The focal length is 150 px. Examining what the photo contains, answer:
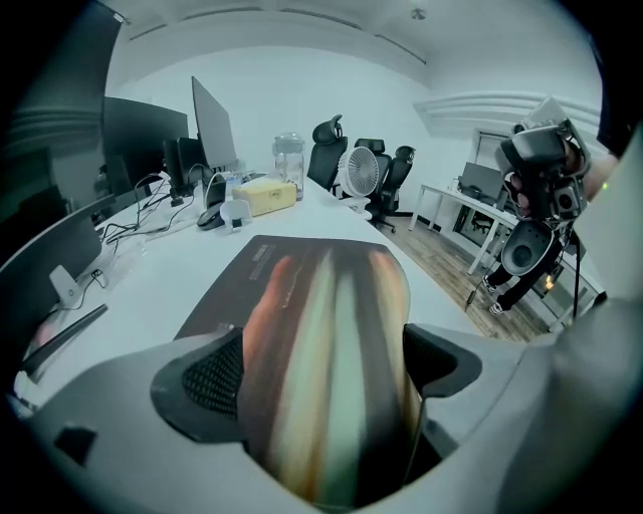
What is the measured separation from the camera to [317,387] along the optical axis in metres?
0.08

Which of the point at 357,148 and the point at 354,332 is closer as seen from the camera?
the point at 354,332

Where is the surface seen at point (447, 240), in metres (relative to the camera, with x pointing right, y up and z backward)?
(2.032, 0.261, -2.063)

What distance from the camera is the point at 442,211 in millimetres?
2165

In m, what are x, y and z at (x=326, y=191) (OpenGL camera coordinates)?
(0.012, 0.248, -0.549)

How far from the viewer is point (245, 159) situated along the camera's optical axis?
165.0 centimetres

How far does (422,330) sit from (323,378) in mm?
73

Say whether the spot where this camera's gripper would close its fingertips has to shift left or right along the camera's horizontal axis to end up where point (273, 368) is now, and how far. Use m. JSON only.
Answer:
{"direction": "left", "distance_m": 0.040}

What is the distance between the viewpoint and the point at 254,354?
90 mm

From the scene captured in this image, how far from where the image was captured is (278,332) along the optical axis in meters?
0.11

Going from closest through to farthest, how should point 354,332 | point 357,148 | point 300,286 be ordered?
point 354,332
point 300,286
point 357,148

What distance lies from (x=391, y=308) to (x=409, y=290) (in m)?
0.04

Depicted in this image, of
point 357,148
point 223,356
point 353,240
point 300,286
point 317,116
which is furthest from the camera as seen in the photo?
point 317,116

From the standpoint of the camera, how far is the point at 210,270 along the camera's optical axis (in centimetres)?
15.9

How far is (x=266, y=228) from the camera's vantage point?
0.26 meters

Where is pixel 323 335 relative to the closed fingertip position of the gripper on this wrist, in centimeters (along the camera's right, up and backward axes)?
(-0.8, -0.6, 0.4)

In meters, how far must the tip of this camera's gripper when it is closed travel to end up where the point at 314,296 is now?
0.04

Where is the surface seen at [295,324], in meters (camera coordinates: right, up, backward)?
(-0.021, -0.054, -0.113)

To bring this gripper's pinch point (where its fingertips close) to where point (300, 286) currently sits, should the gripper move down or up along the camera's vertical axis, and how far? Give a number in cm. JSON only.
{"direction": "up", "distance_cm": 2.3}

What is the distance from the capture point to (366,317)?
0.12 meters

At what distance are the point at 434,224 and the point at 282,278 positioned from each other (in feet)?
10.12

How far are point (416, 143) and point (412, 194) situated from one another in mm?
948

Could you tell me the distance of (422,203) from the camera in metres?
2.57

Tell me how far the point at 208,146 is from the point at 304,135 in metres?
1.74

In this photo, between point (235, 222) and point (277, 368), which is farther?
point (235, 222)

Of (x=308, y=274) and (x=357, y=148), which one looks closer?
(x=308, y=274)

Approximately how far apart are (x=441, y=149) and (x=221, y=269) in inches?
132.16
